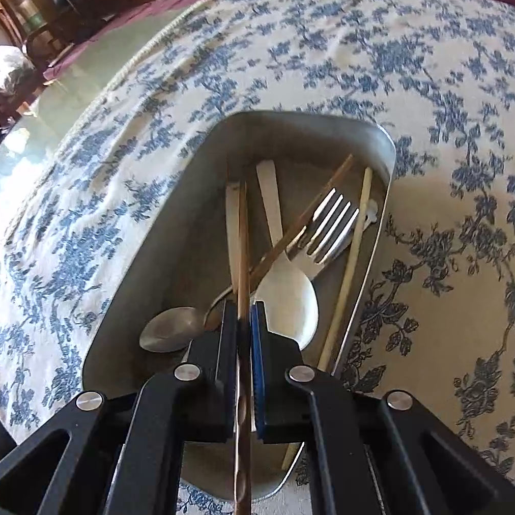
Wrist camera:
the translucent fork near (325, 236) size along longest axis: 5 cm
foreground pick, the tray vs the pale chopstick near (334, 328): the pale chopstick
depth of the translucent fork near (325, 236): 17 cm
